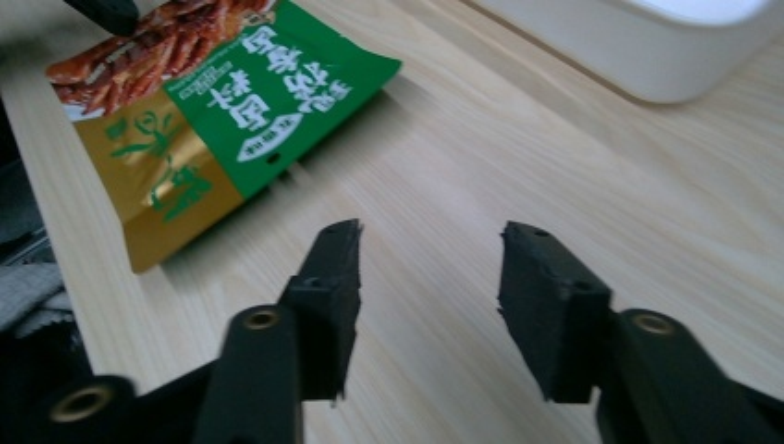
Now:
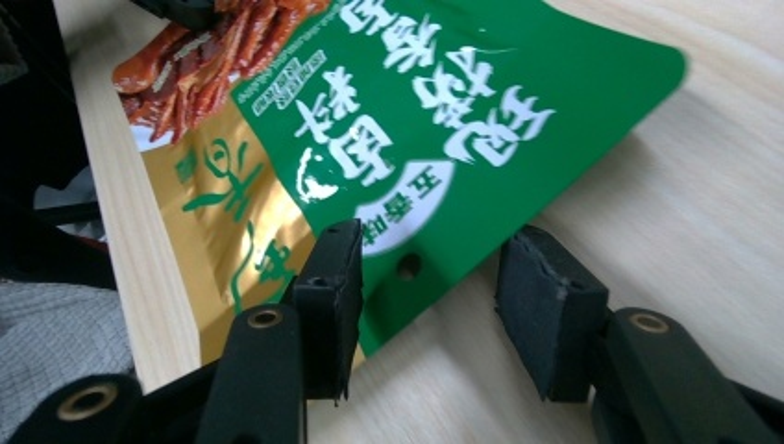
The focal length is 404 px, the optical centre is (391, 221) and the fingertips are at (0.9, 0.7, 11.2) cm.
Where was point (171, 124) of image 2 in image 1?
[102, 104]
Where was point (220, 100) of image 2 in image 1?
[152, 89]
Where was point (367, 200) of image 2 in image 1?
[251, 136]
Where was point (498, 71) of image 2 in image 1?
[330, 74]
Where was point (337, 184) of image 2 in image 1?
[233, 130]
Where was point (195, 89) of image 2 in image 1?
[129, 82]
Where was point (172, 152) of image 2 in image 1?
[104, 121]
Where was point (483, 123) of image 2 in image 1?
[320, 96]
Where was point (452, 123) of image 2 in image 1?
[304, 98]
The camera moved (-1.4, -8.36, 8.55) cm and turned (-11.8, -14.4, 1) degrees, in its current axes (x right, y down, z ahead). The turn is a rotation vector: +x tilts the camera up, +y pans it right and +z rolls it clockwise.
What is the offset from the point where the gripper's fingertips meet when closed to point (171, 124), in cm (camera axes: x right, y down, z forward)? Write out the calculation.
In image 1: (102, 104)
Lens distortion: small
With the camera's turn undone = (102, 104) rotated by (11.8, 14.4, -1) degrees = (217, 34)
Disparity in y = 34 - 124 = -90 px
Pixels from centre = 34 - 221 = -187 px
Depth = (focal length · move down - pixels from centre · move ahead) / disparity = (404 · (-8.36) - (-187) · 8.55) / (-90) = (-3377.44 - (-1598.85)) / (-90) = -1778.59 / (-90) = 19.8 cm
Right of the camera = (x - centre x) · depth / focal length = (171 - 391) · 19.8 / 404 = -10.8 cm
Down from the camera = (y - centre y) · depth / focal length = (124 - 221) · 19.8 / 404 = -4.8 cm
From the fingertips = (right, down, depth) - fingertips = (-10.8, -4.8, 19.8) - (0.9, 0.7, 11.2) = (-11.7, -5.5, 8.6) cm
Between the fingers? no
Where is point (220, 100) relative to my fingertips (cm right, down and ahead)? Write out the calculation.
In image 1: (152, 89)
Lens distortion: small
With the camera's turn undone = (152, 89) rotated by (11.8, 14.4, -1) degrees = (257, 13)
Disparity in y = 13 - 100 = -87 px
Pixels from centre = 13 - 221 = -208 px
Depth = (focal length · move down - pixels from centre · move ahead) / disparity = (404 · (-8.36) - (-208) · 8.55) / (-87) = (-3377.44 - (-1778.4)) / (-87) = -1599.04 / (-87) = 18.4 cm
Right of the camera = (x - centre x) · depth / focal length = (220 - 391) · 18.4 / 404 = -7.8 cm
Down from the camera = (y - centre y) · depth / focal length = (100 - 221) · 18.4 / 404 = -5.5 cm
From the fingertips = (right, down, depth) - fingertips = (-7.8, -5.5, 18.4) - (0.9, 0.7, 11.2) = (-8.7, -6.2, 7.2) cm
Between the fingers? no
